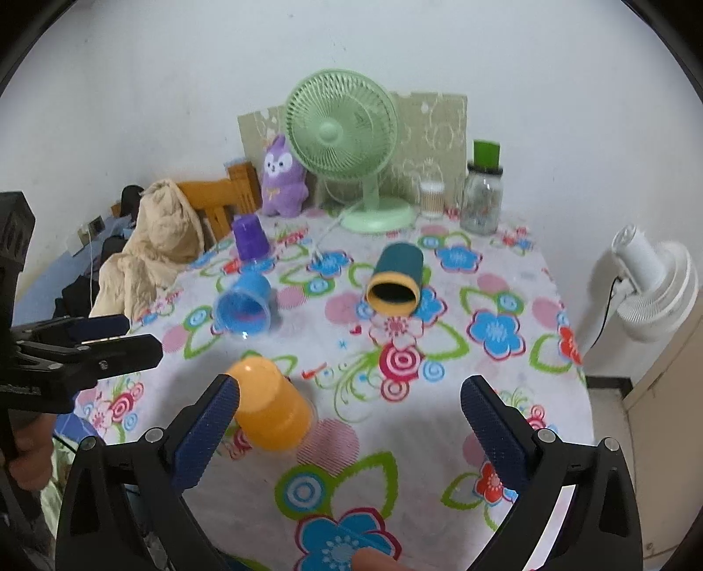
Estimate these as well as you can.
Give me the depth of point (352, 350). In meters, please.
0.313 m

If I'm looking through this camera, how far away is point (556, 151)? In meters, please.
0.418 m

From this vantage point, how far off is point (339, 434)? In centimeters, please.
23.5 cm

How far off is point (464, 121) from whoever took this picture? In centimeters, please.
46.7 cm

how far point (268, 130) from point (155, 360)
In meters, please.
0.702 m

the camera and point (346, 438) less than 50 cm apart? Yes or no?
yes

